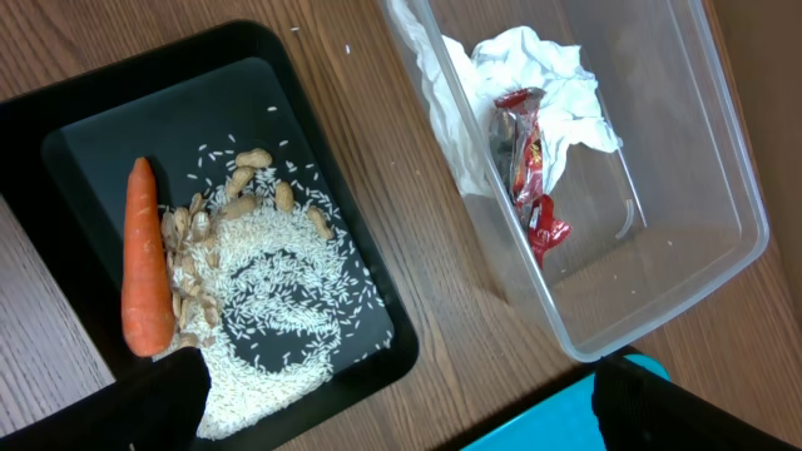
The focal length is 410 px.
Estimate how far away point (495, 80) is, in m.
0.318
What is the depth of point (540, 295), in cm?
26.0
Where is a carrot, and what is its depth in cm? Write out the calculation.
Position in the image: (148, 321)
Edges: (132, 169), (151, 354)
Size in the image = sqrt((151 - 132)**2 + (354 - 169)**2) = 186 px
Real size ~ 12.7 cm
Distance = focal length * real size / size in the image = 410 * 12.7 / 186 = 28.0 cm
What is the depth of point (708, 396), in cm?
42.5
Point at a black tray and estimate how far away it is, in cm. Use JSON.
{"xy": [70, 223], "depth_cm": 27.4}
